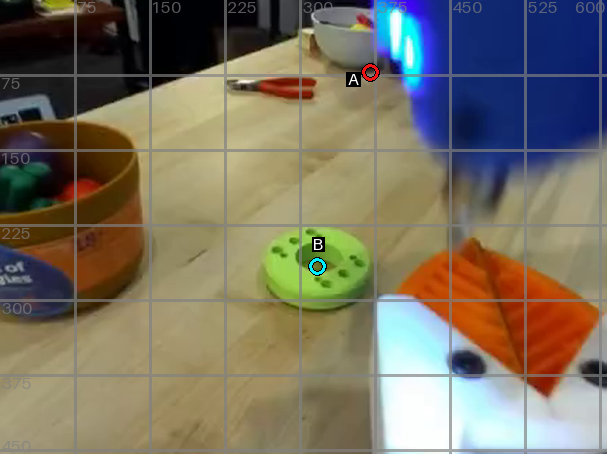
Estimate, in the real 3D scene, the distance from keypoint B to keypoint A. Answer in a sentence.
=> From keypoint B to keypoint A it is 530 mm.
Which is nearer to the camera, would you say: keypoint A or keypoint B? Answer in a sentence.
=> Of keypoint A and keypoint B, nearest the camera position is keypoint B.
